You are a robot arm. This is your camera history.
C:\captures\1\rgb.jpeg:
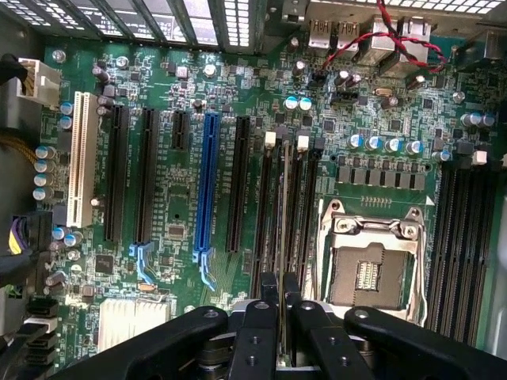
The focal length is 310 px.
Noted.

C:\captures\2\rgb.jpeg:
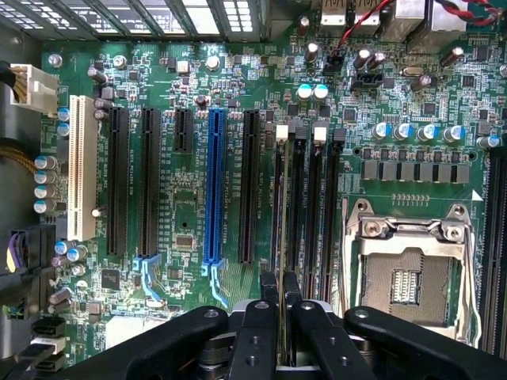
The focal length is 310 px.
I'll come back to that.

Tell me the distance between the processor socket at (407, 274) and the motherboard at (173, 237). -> 0.142 m
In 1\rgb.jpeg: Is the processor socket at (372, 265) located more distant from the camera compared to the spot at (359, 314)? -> yep
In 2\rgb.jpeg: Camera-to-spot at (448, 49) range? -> 0.178 m
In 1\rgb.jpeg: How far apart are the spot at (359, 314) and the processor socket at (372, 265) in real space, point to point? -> 0.120 m
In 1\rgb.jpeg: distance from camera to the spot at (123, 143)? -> 0.205 m
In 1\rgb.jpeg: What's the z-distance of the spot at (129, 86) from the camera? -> 0.207 m
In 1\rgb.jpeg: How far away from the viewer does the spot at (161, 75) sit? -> 0.207 m
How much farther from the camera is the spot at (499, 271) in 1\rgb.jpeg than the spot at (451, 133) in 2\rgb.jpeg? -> 0.042 m
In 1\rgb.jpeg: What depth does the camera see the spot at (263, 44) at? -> 0.211 m
